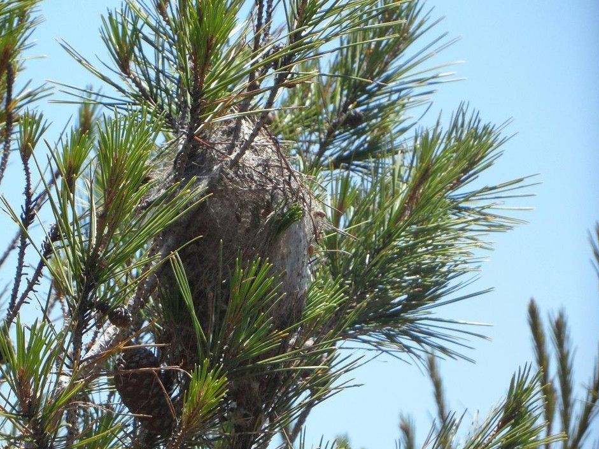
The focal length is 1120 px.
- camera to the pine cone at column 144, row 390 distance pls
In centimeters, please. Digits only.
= 89.5
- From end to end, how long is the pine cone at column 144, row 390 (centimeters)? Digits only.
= 7.3
